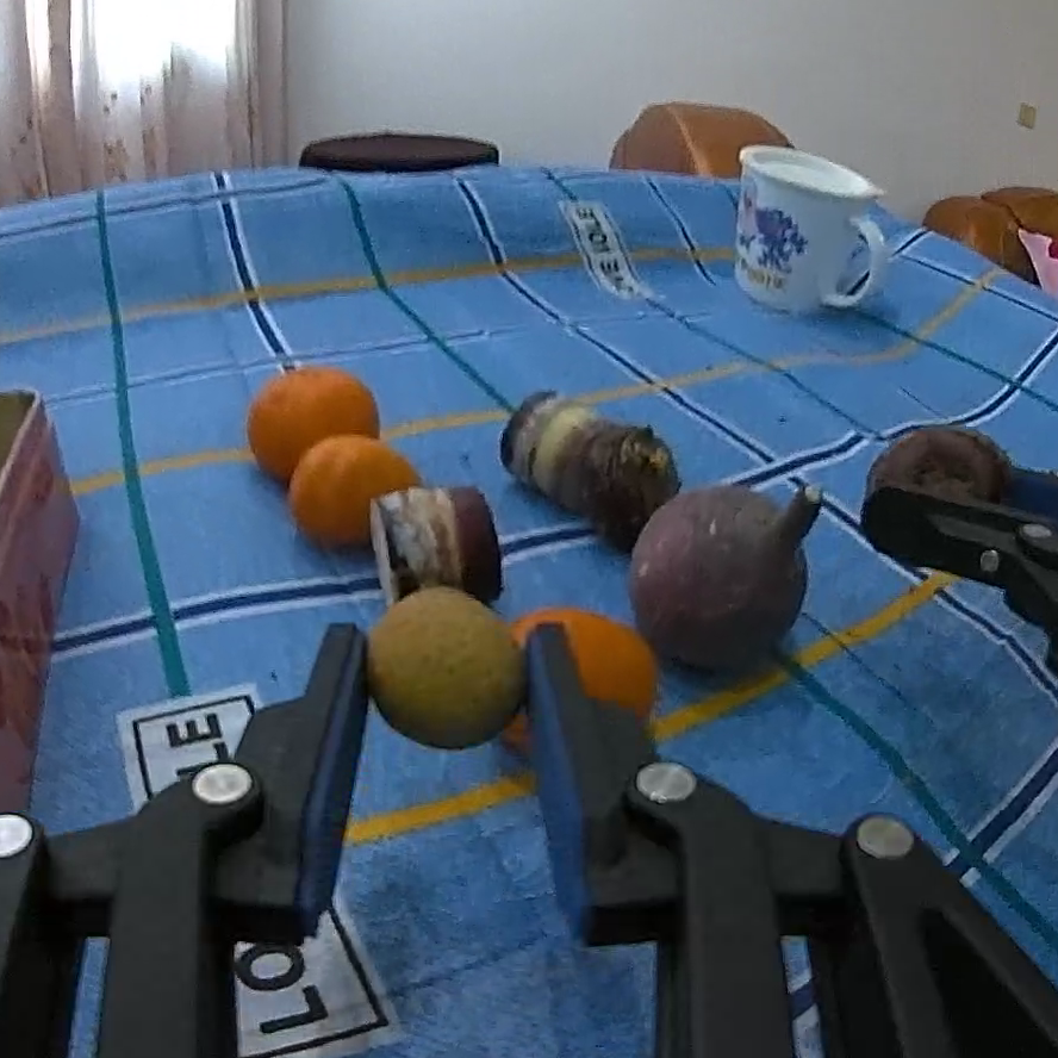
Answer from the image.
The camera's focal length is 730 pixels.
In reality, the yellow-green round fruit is 2.4 centimetres wide.
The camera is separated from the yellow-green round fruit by 10.8 centimetres.
